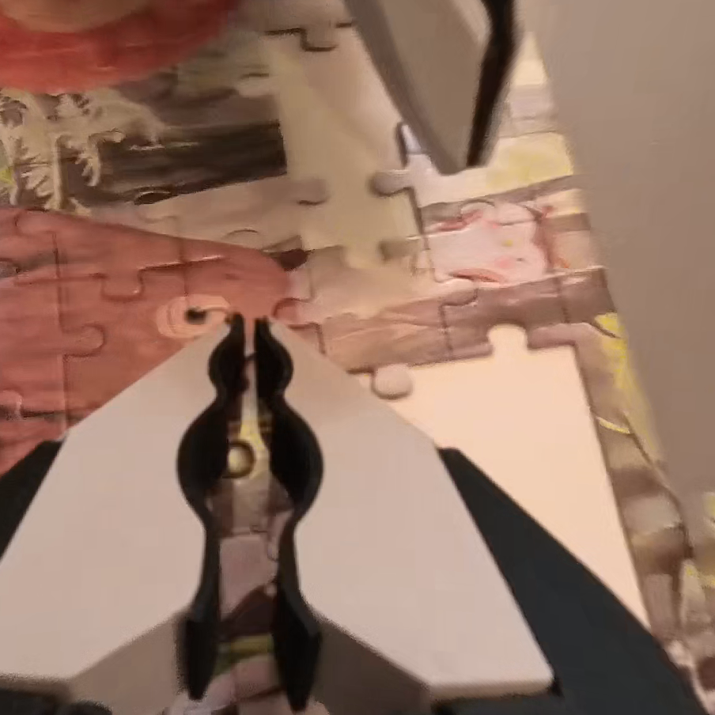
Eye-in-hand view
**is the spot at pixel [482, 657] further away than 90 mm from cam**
No

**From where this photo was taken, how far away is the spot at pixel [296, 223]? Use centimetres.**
Its depth is about 16.7 cm.

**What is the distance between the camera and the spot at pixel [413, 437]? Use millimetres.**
It's about 99 mm away.

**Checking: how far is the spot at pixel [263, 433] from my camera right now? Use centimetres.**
Estimated at 14.9 cm.

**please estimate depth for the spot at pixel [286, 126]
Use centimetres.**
Around 17.5 cm.

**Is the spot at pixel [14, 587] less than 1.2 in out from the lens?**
No

